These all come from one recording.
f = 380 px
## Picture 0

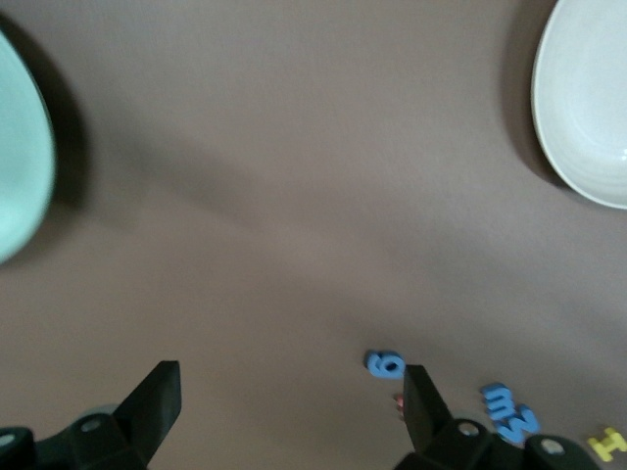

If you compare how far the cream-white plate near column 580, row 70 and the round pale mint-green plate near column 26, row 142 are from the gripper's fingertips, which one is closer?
The round pale mint-green plate
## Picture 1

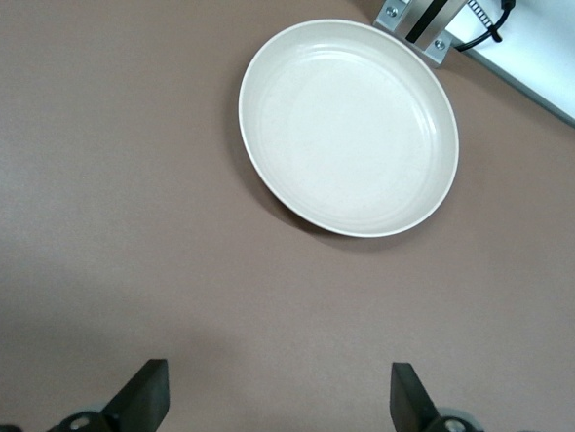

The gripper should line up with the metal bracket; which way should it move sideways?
Right
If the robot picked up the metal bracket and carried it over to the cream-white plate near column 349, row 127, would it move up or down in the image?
Down
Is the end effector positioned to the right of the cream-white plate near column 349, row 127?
No
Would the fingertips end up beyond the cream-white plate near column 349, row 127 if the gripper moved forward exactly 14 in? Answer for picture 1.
Yes
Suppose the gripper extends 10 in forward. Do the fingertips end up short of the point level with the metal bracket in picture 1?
No
